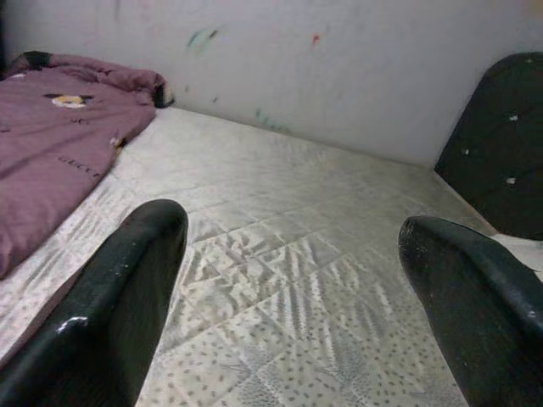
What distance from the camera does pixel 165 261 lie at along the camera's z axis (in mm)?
84

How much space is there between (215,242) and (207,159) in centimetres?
41.4

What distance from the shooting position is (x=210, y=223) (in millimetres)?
789

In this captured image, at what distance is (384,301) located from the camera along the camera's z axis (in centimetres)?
71.3

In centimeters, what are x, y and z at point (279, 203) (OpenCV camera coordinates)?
(1.5, 0.2, 95.1)

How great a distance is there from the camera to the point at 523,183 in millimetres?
1121

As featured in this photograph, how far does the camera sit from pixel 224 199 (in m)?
0.893

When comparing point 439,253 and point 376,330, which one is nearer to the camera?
point 439,253

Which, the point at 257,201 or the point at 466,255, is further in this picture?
the point at 257,201

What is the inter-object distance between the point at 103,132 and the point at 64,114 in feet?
0.491

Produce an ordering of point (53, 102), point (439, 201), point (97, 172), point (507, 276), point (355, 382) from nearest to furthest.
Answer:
point (507, 276) < point (355, 382) < point (97, 172) < point (53, 102) < point (439, 201)

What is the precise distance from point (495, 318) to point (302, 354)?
0.534 m

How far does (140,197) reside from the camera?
0.808 meters

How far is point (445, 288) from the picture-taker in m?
0.080

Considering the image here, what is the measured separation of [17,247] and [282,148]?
3.081ft

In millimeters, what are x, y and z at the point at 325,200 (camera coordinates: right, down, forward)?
(154, -8, 1042)

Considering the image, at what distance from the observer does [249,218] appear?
33.35 inches

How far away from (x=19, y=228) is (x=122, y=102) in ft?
2.495

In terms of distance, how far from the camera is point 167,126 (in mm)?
1222

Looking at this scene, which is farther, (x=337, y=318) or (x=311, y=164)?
(x=311, y=164)

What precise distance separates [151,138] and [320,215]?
58.8 cm

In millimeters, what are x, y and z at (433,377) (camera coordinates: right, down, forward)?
(269, 293, 578)

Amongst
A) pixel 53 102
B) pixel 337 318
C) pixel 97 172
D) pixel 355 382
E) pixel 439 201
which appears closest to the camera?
pixel 355 382
